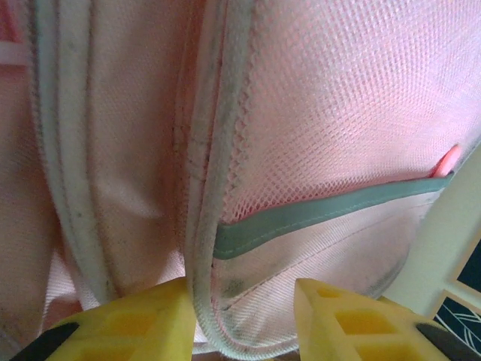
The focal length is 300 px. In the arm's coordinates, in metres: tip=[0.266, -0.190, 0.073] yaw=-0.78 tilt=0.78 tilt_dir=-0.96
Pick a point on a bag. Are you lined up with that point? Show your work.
Bag: at (246, 147)
Where the gripper would land if lowered straight down: (243, 290)
Offset right in the picture ≈ 0.005 m
Offset up in the picture ≈ 0.048 m
Picture right, in the arm's axes = (cos(yaw), sin(yaw)) = (cos(-0.78), sin(-0.78)) = (0.711, -0.703)
Picture up, in the arm's axes = (-sin(yaw), cos(yaw)) = (0.703, 0.711)
Move = offset right × picture right + offset up × picture up = 0.005 × (0.711, -0.703) + 0.048 × (0.703, 0.711) = (0.037, 0.031) m
Goal = tip + move = (0.266, -0.190) + (0.037, 0.031) = (0.303, -0.159) m
Length of the move = √(0.037² + 0.031²) = 0.048 m
Lined up (within 0.02 m)? 0.048 ≥ 0.02, so no
